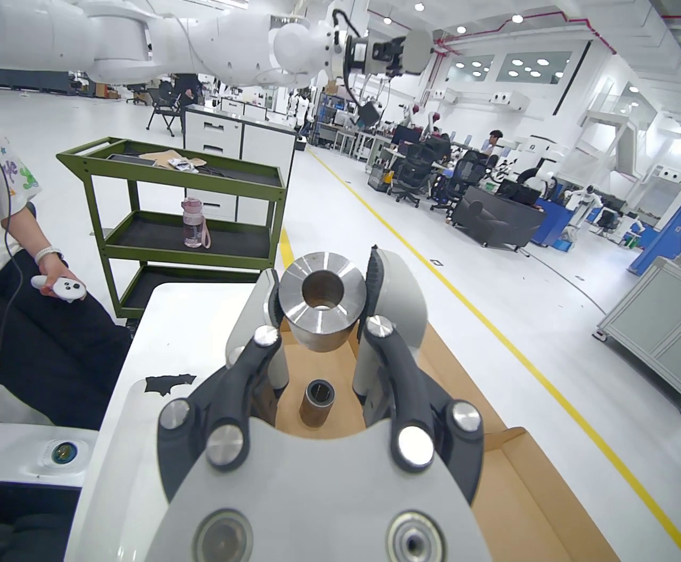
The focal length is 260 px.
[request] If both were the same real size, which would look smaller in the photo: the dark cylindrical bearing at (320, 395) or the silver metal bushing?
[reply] The dark cylindrical bearing
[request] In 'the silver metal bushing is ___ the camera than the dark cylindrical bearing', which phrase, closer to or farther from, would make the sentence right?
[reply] Closer to
